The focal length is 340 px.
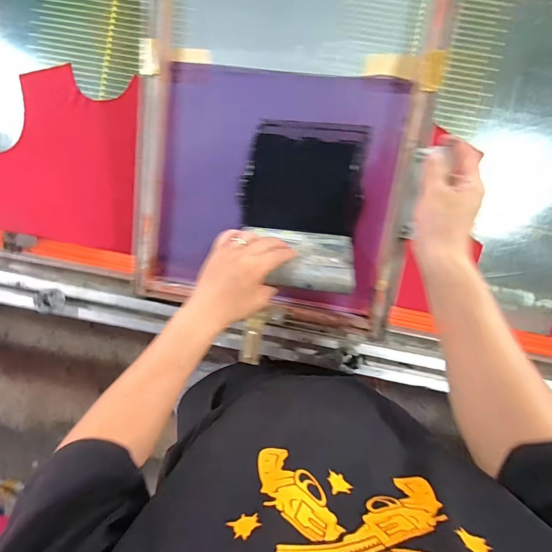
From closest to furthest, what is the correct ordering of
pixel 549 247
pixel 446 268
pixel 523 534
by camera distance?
pixel 523 534, pixel 446 268, pixel 549 247

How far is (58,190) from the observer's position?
55.8 centimetres

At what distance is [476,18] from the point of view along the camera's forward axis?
1.911ft

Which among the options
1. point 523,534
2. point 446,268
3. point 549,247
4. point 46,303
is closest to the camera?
point 523,534

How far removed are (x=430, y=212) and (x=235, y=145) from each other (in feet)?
1.003

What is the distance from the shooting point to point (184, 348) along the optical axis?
374mm

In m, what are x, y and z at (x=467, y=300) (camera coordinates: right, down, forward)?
(0.195, 0.025, 0.383)

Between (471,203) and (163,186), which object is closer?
(471,203)

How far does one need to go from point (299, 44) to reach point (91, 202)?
1.372 feet

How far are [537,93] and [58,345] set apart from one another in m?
1.588

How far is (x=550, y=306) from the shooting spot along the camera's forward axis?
61.5 cm

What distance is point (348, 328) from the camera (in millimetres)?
541

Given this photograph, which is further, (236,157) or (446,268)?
(236,157)

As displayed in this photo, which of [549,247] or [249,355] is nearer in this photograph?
[249,355]

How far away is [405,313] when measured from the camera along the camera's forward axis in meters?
0.630

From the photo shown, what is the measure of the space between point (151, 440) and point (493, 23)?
768mm

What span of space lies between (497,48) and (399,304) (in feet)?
1.401

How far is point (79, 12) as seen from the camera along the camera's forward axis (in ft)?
1.765

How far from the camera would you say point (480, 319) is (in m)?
0.380

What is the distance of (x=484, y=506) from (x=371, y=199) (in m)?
0.367

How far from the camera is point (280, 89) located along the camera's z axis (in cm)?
50.8

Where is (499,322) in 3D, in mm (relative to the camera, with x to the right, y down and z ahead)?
(222, 47, 378)

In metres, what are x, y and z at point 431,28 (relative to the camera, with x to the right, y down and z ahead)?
(0.191, -0.312, 0.454)
